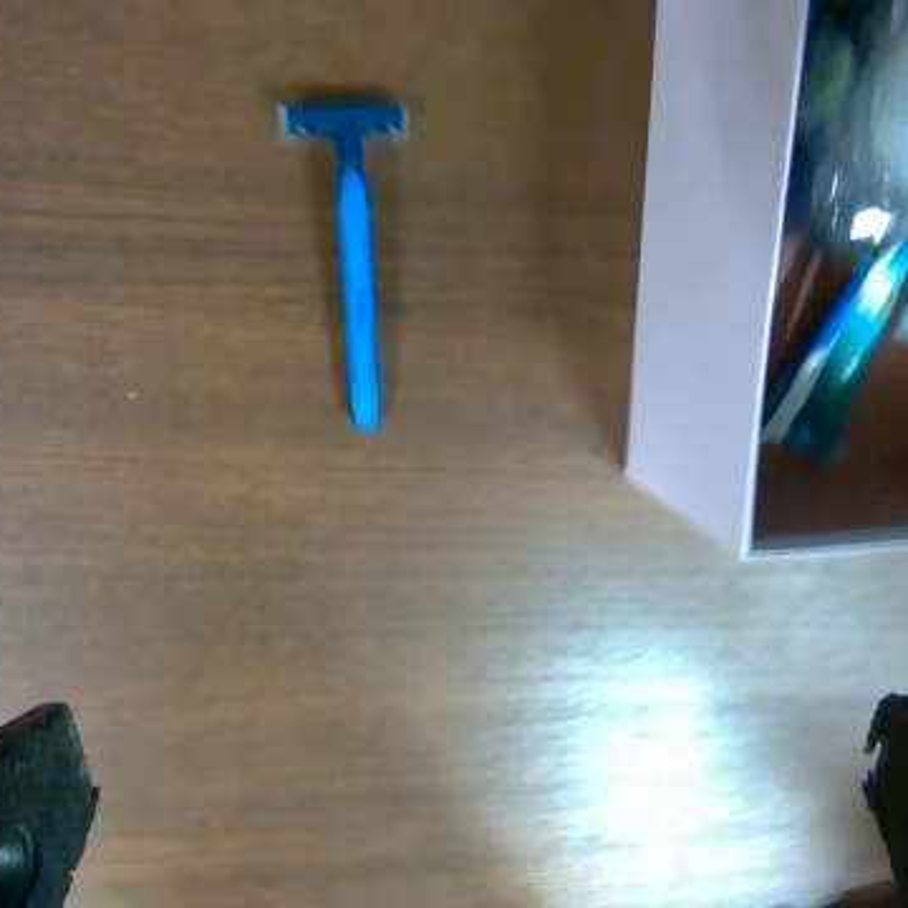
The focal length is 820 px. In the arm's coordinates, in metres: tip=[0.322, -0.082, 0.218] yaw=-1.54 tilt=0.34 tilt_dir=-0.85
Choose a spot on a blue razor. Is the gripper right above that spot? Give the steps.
Blue razor: pixel (339, 122)
Spot straight below the gripper: (327, 401)
Error right in the image ≈ 0.006 m
Error up in the image ≈ 0.098 m
Image right, in the arm's axes = (cos(yaw), sin(yaw)) = (cos(-1.54), sin(-1.54)) = (0.031, -1.000)
Image up, in the arm's axes = (-sin(yaw), cos(yaw)) = (1.000, 0.031)
Move = error right × image right + error up × image up = 0.006 × (0.031, -1.000) + 0.098 × (1.000, 0.031) = (0.098, -0.003) m
New position = tip + move = (0.322, -0.082) + (0.098, -0.003) = (0.420, -0.085) m
Length of the move = √(0.098² + (-0.003)²) = 0.098 m
Lined up (within 0.02 m)? 0.098 ≥ 0.02, so no
